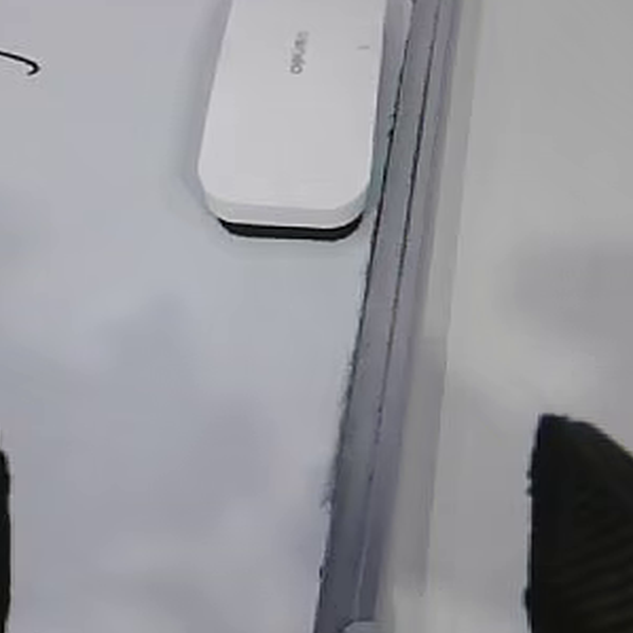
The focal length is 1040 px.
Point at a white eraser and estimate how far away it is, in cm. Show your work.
Position in the image: (284, 157)
Edges: (212, 94), (375, 109)
Size in the image = sqrt((375 - 212)**2 + (109 - 94)**2) = 164 px
Real size ~ 6.0 cm
Distance from the camera = focal length * real size / size in the image = 1040 * 6.0 / 164 = 38.0 cm
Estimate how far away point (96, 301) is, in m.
0.364
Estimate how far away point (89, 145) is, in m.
0.410
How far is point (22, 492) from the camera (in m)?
0.321
